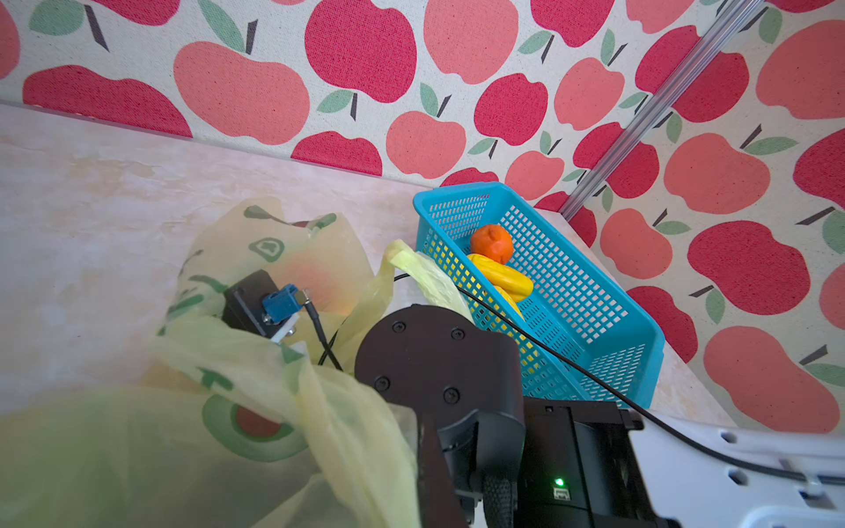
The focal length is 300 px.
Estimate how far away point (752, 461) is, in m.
0.13
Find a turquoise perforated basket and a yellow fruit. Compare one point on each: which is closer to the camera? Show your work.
Turquoise perforated basket: pixel (585, 317), depth: about 50.3 cm
Yellow fruit: pixel (503, 276), depth: about 43.9 cm
Compare the depths: 43.9 < 50.3
Closer to the camera: yellow fruit
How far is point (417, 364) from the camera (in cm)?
12.8
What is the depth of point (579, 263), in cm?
48.7
